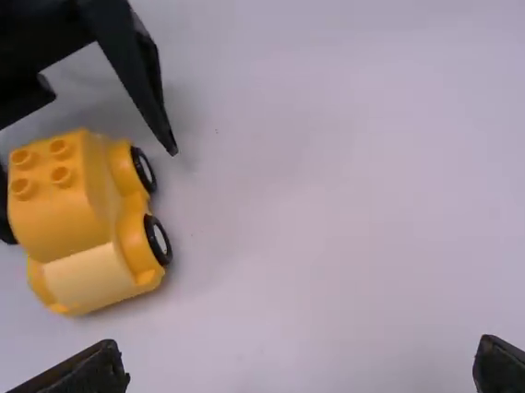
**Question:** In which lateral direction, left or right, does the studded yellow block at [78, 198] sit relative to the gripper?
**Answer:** left

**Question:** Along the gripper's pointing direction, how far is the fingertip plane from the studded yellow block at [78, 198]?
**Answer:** 6.8 cm

